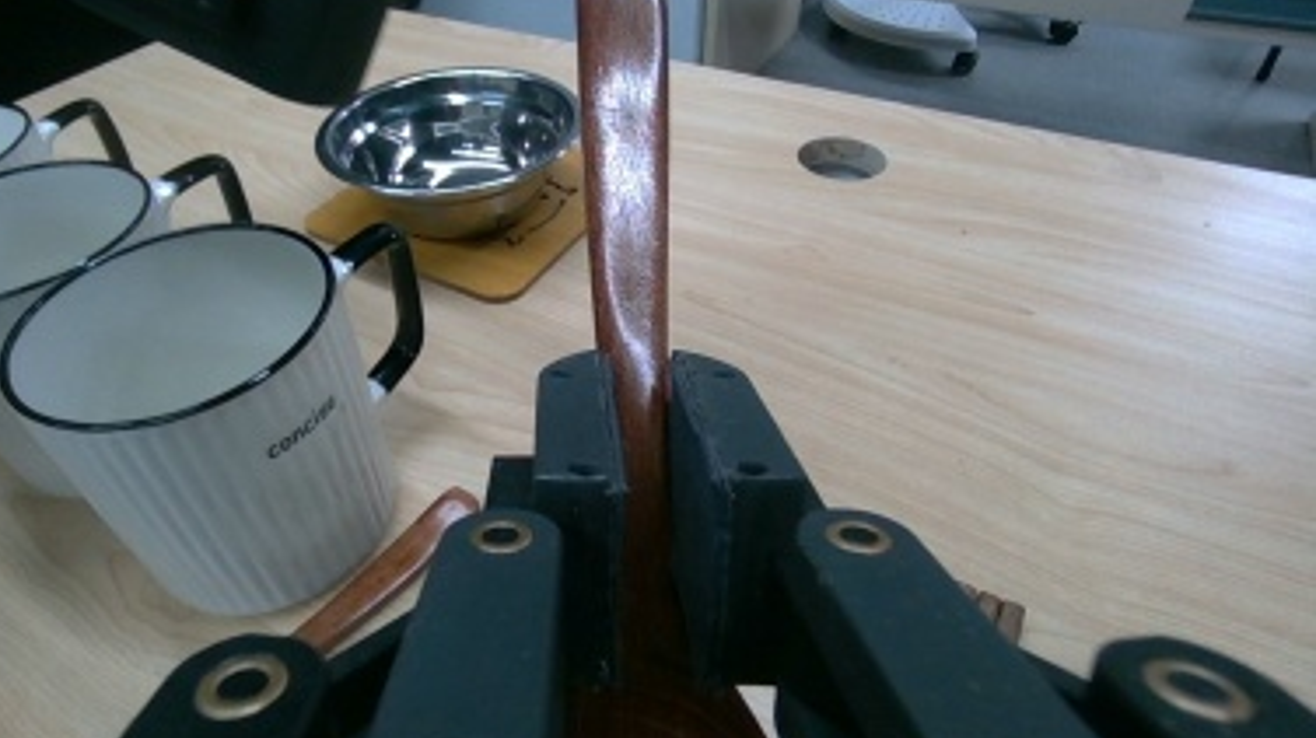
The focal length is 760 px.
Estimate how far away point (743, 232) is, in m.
0.389
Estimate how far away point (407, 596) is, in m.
0.251
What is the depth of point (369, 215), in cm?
40.9
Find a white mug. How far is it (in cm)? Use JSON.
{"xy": [232, 515], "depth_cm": 20.7}
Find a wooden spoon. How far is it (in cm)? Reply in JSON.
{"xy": [397, 568], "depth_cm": 25.0}
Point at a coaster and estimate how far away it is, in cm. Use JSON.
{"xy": [488, 267], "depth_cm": 37.0}
